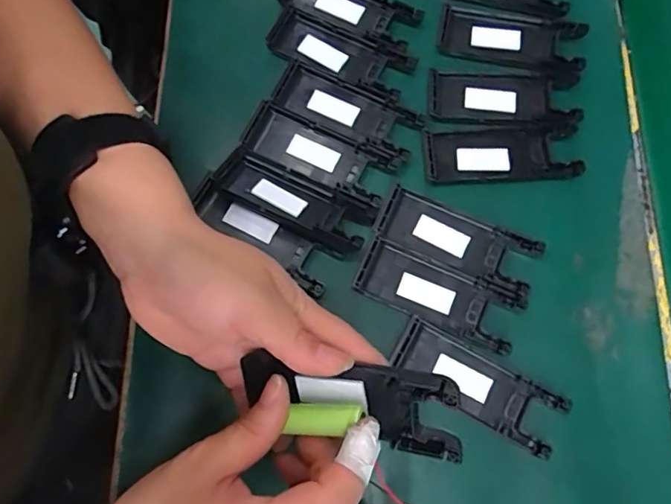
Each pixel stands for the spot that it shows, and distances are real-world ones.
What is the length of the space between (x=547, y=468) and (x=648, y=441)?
0.224 feet

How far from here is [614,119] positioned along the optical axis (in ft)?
1.305

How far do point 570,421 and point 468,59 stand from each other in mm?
255

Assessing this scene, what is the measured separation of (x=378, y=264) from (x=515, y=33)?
20.5 cm

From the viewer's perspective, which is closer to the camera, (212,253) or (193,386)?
(212,253)

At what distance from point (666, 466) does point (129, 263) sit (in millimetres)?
334

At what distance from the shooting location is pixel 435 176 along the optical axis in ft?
1.230

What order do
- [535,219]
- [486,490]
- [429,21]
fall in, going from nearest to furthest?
[486,490] < [535,219] < [429,21]

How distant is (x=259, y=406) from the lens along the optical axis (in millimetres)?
246

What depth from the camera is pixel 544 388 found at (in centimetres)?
33.7

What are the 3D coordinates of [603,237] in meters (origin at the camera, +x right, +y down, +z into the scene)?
(0.177, -0.009, 0.370)

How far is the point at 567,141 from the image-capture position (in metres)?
0.380

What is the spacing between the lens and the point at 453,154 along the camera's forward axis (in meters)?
0.382

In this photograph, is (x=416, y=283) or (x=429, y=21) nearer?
(x=416, y=283)

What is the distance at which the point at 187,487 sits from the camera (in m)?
0.223

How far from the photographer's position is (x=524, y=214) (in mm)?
366

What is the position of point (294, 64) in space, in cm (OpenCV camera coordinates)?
(-2.9, -13.3, 38.9)

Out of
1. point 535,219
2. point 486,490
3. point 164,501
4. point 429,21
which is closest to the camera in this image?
point 164,501

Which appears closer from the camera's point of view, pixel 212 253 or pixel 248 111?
pixel 212 253

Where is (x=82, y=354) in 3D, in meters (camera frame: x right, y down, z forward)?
(-0.163, 0.066, 0.352)

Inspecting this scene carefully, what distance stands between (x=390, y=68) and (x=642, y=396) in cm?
27.4

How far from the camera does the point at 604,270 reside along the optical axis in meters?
0.366

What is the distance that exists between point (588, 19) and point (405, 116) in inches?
6.23
